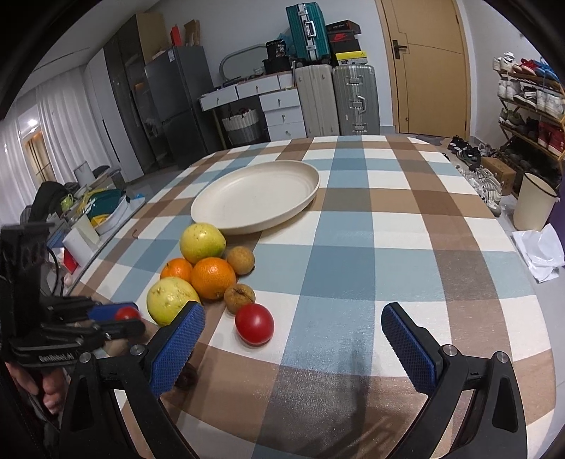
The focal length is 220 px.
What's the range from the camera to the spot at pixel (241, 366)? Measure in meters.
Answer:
Roughly 0.144 meters.
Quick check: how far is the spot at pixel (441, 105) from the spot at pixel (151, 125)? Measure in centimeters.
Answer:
I get 333.9 centimeters.
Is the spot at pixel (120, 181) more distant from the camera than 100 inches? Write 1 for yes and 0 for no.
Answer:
0
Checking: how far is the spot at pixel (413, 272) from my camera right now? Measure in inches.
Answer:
It's about 7.0 inches away.
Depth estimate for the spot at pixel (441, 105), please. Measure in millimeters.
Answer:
It's 1489 millimeters away.
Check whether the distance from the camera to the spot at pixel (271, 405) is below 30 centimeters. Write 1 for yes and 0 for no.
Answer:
1
